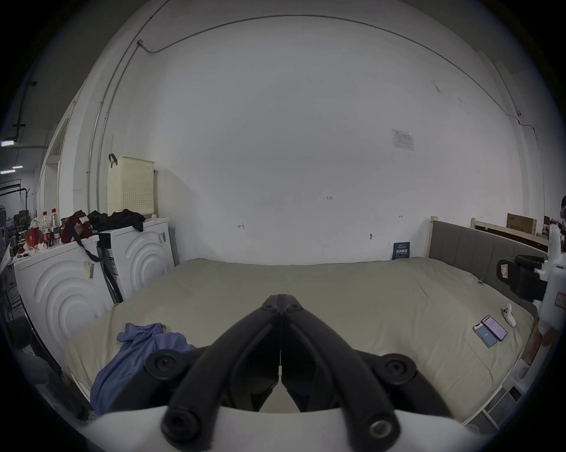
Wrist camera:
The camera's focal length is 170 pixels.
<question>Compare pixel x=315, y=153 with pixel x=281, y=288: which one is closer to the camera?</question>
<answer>Pixel x=281, y=288</answer>
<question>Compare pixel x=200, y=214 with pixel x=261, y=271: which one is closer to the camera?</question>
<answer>Pixel x=261, y=271</answer>
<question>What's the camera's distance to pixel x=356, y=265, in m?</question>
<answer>1.055m</answer>
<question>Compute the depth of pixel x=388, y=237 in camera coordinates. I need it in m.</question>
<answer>1.148m</answer>
